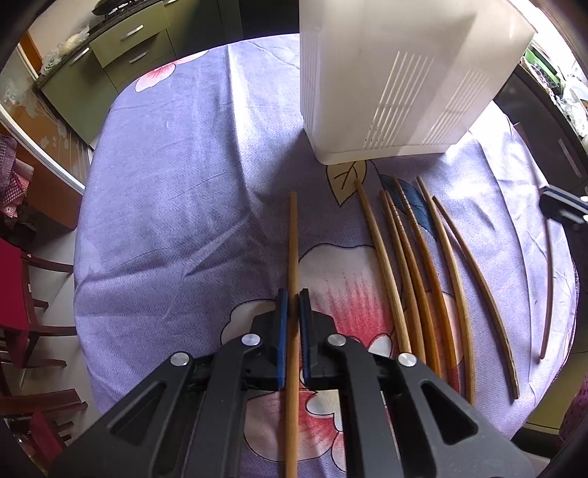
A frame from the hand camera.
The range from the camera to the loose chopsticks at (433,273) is 5 inches.
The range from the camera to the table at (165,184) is 6 inches.
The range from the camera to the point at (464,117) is 4 inches.
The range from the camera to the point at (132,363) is 5 inches.
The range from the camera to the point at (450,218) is 6 inches.
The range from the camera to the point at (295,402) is 4 inches.
